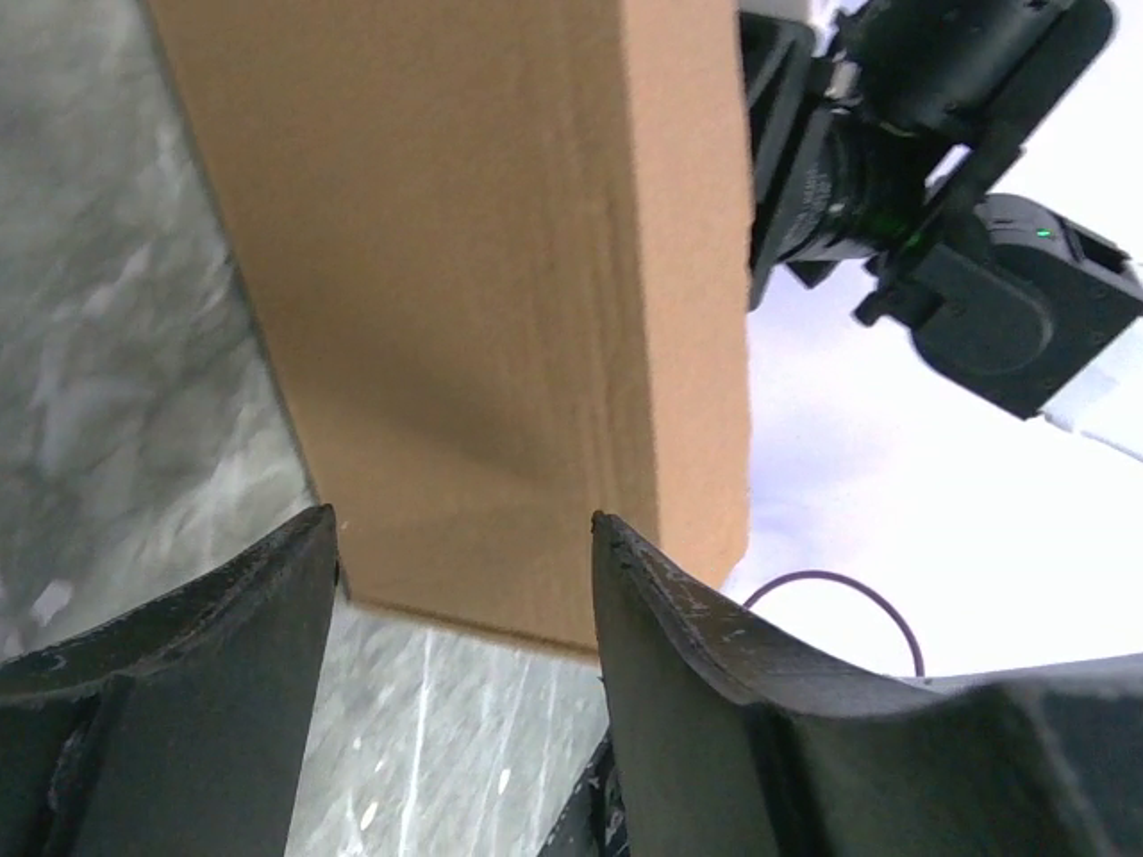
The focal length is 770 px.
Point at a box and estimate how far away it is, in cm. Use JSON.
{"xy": [477, 156], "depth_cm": 13.3}
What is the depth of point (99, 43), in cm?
13.9
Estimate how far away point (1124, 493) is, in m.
0.605
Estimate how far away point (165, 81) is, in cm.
15.1
